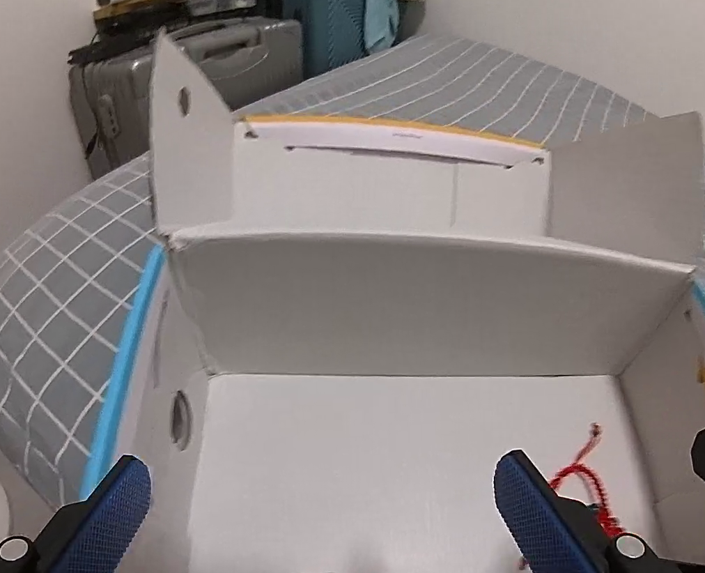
- Quick check: how far is pixel (x=639, y=118) from pixel (x=356, y=462)? [inches]
= 44.3
- What's the camera's distance to pixel (x=584, y=123)? [inches]
= 31.9
- Pixel (x=461, y=48) vs pixel (x=412, y=481): is the first one farther from the camera? (yes/no)
= yes
- Distance of pixel (x=356, y=462) from camera < 6 inches? (yes/no)
= no
- What's the camera's distance to pixel (x=118, y=10)? [inches]
= 23.4
